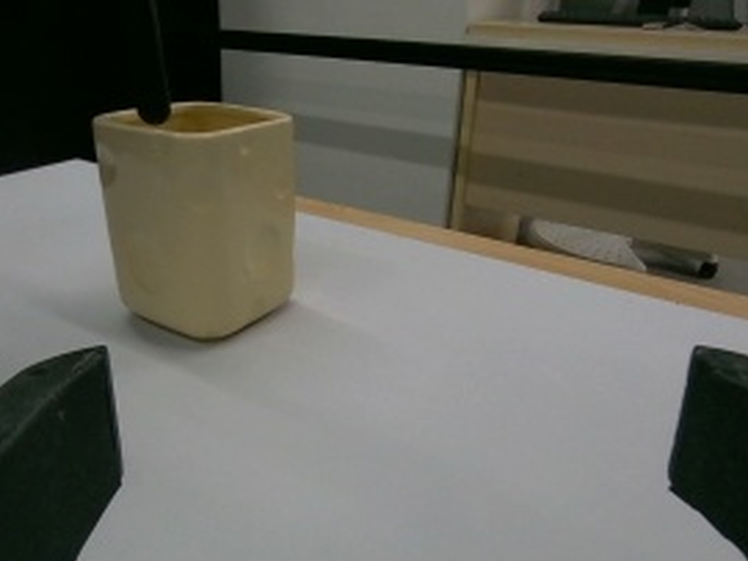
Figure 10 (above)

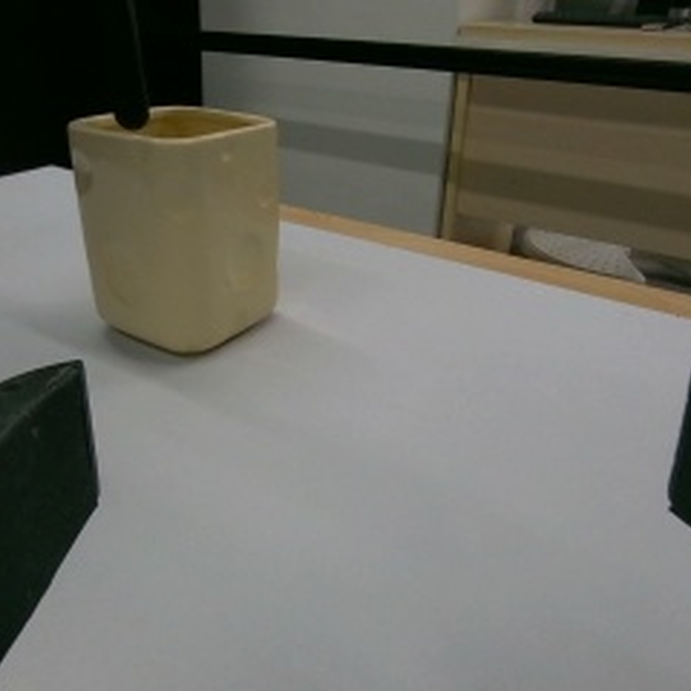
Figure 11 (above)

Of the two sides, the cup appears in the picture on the left.
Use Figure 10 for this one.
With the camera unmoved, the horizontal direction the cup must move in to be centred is right.
